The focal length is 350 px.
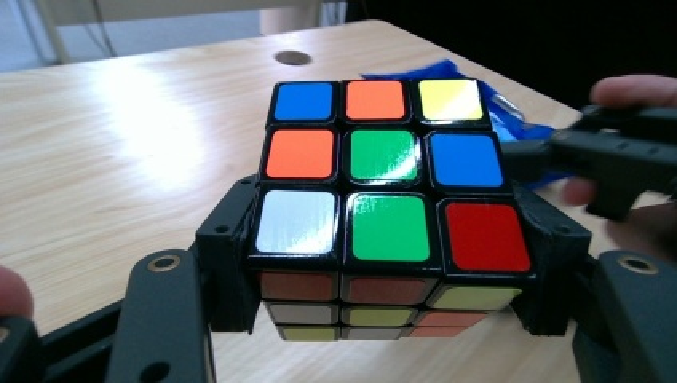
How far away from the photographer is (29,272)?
0.641 feet

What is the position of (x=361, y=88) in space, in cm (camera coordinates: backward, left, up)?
(-10.7, -0.7, 3.2)

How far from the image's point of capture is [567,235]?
0.231 ft

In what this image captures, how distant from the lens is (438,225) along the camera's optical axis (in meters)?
0.080

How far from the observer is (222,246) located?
72mm

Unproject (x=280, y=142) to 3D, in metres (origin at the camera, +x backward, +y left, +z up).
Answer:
(-0.092, 0.015, 0.013)

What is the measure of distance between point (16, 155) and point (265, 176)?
28.8 cm

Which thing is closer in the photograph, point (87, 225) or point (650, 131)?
point (650, 131)

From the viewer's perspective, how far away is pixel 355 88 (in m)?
0.107

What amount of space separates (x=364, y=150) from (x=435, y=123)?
22mm

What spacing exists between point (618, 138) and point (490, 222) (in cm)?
11.8

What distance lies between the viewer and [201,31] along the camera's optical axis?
1647 mm

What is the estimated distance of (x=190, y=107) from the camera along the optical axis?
1.121 ft

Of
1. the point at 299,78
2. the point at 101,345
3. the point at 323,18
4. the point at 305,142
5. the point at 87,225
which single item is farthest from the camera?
the point at 323,18

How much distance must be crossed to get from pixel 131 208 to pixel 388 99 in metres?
0.213

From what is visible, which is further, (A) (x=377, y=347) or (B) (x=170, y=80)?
(B) (x=170, y=80)

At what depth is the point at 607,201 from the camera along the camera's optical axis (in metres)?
0.166
